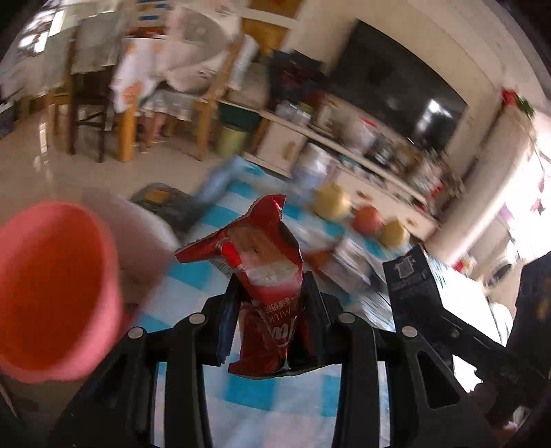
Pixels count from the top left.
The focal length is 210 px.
(1) Could you estimate how far the torn red snack wrapper at (265, 269) is from the camera?
Solution: 0.11 metres.
(2) Could you estimate how far the cabinet at (344, 155) is from the camera?
Solution: 1.39 metres.
(3) Could you estimate how far the spot at pixel (102, 149) is from the camera?
Solution: 0.91 metres.
(4) Could you estimate how far the spot at pixel (304, 115) is from the camera?
Solution: 1.21 metres.
(5) Could you estimate how far the spot at pixel (424, 180) is from the camera?
Solution: 1.34 metres.
(6) Could you estimate how far the spot at pixel (367, 138) is from the camera?
Solution: 1.23 metres.
(7) What is the distance between the camera and the spot at pixel (226, 135)?
Solution: 1.39 metres.
